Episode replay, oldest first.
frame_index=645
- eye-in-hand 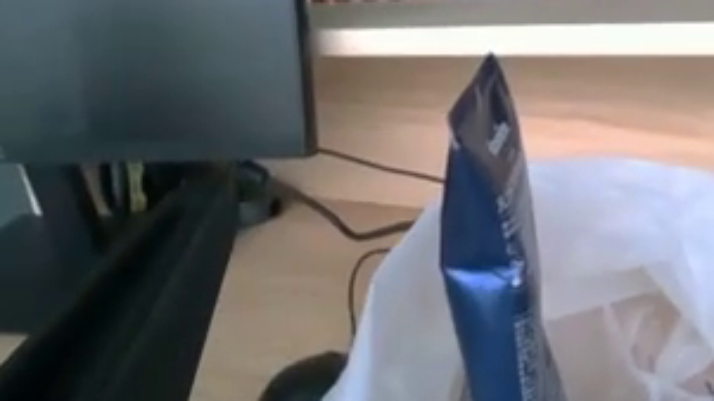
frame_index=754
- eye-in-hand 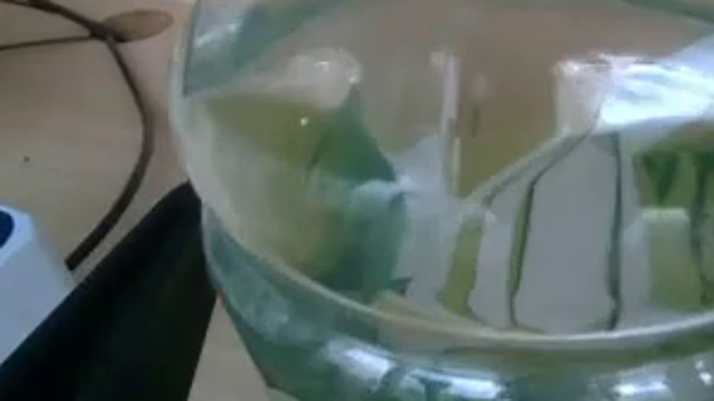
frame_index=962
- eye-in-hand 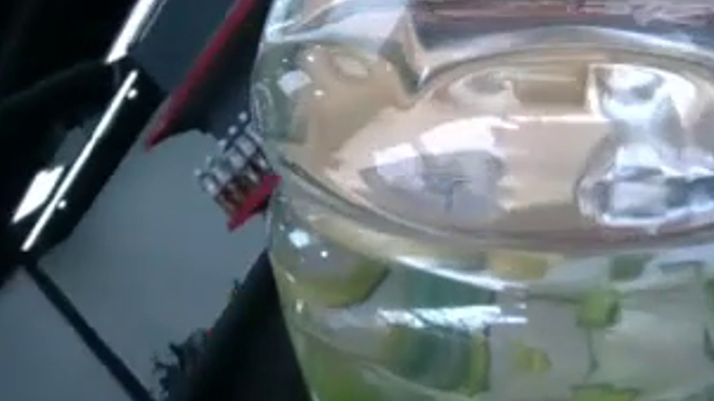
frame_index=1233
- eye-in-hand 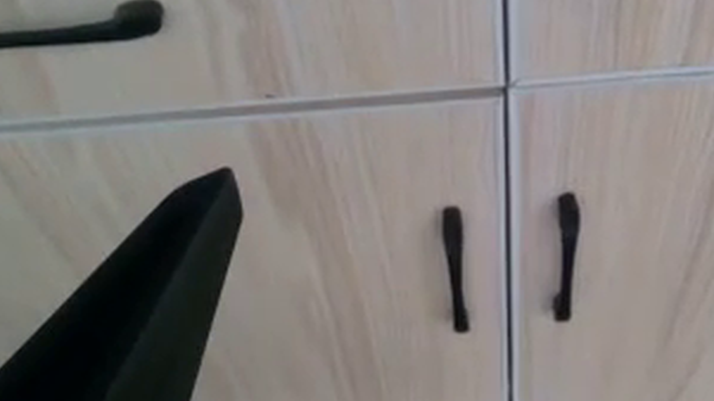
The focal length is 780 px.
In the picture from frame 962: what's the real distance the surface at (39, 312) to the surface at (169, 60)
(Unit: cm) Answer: 186.2 cm.
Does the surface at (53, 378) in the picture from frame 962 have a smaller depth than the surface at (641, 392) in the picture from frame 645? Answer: No.
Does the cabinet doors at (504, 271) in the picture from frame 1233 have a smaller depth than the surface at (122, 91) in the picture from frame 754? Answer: No.
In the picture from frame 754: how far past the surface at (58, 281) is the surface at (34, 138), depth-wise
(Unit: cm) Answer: 17.2 cm.
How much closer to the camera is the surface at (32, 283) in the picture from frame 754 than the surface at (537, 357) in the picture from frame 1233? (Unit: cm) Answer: 46.8 cm.
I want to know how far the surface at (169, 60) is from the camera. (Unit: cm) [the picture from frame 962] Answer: 239.5 cm.
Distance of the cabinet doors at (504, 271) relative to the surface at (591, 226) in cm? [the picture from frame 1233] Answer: 7.9 cm.
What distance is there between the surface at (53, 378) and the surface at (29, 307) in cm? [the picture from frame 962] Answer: 6.5 cm.
